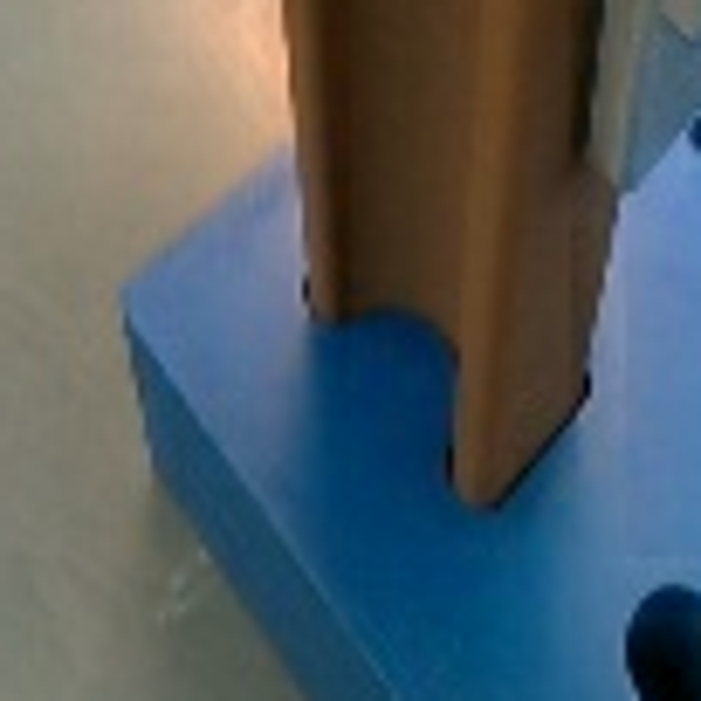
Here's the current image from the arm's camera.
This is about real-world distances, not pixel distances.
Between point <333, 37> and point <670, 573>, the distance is 0.089 meters.
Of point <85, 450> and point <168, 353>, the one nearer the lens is point <168, 353>.
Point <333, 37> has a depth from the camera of 0.152 meters.
